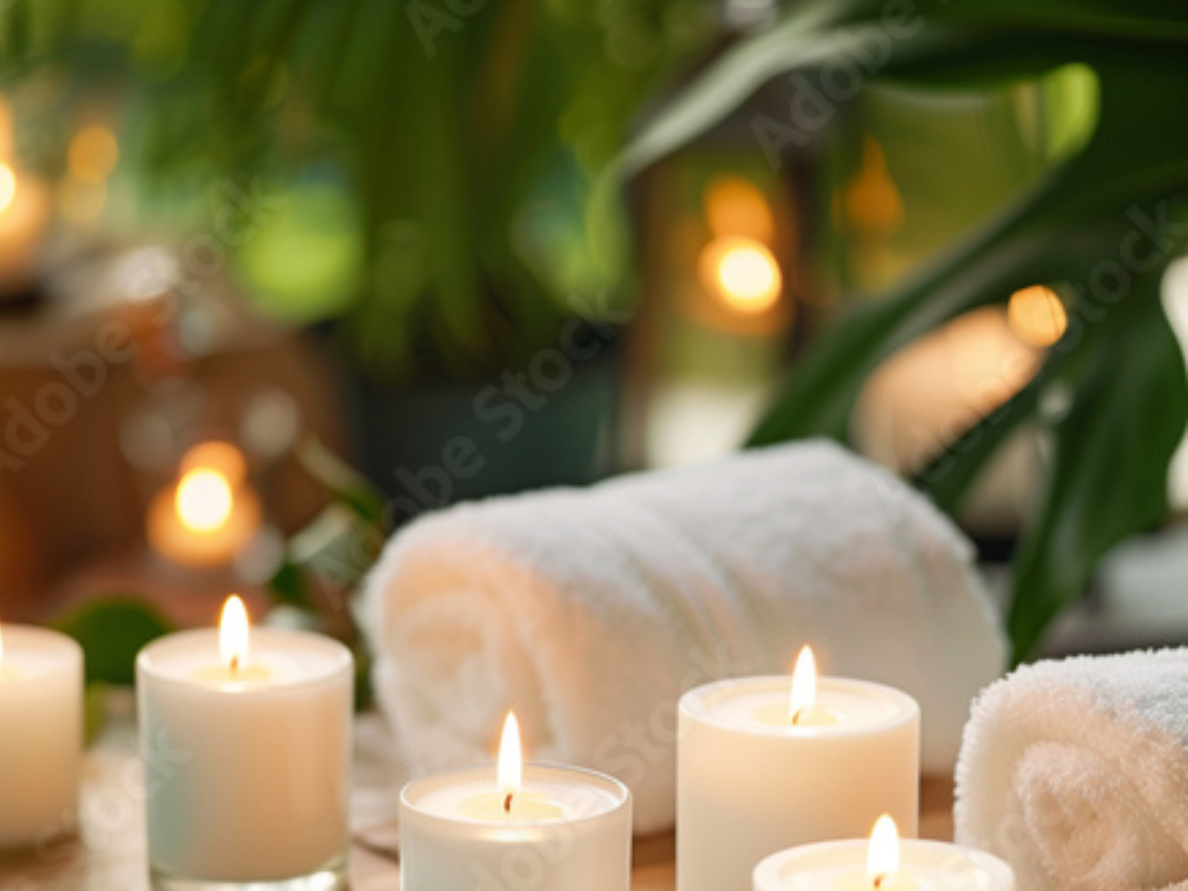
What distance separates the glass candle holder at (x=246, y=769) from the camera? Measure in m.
1.285 m

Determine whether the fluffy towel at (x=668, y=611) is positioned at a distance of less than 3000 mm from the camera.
yes

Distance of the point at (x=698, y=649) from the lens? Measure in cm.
133.1 cm

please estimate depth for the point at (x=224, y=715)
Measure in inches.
50.3 in

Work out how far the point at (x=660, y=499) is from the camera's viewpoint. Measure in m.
1.372 m

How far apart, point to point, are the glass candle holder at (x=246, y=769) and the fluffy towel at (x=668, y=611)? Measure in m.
0.158 m

